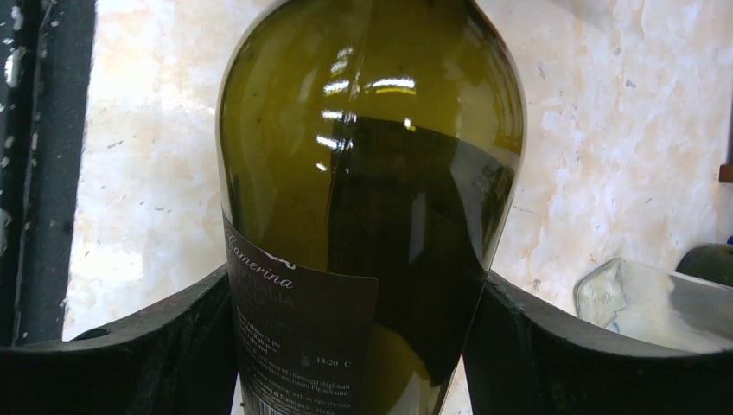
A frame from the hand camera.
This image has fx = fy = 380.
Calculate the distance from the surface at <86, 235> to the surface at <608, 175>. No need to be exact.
31 centimeters
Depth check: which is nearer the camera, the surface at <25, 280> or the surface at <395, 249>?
The surface at <395, 249>
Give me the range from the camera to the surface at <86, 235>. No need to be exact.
16 centimeters
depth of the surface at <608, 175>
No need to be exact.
27 centimeters
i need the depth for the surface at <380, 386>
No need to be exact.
8 centimeters
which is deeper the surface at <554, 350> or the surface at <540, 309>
The surface at <540, 309>
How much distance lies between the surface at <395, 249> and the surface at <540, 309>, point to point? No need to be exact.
5 centimeters
